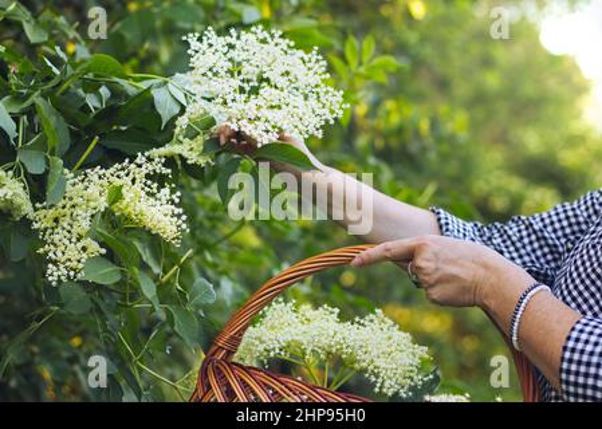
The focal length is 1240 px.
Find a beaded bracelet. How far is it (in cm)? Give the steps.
Pixel: (520, 310)
Endpoints: (512, 345), (535, 283)
Size in pixels = √((535 − 512)² + (345 − 283)²) = 66 px
True size ≈ 6.8 cm
Distance from the camera = focal length × true size / size in pixels = 1240 × 6.8 / 66 = 127.8 cm
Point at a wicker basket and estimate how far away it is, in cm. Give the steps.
Pixel: (279, 385)
Endpoints: (207, 353), (523, 355)
Size in pixels = √((523 − 207)² + (355 − 353)²) = 316 px
True size ≈ 34.1 cm
Distance from the camera = focal length × true size / size in pixels = 1240 × 34.1 / 316 = 133.8 cm
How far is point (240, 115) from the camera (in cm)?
134.8
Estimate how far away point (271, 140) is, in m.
1.37
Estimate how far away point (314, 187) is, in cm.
154.1
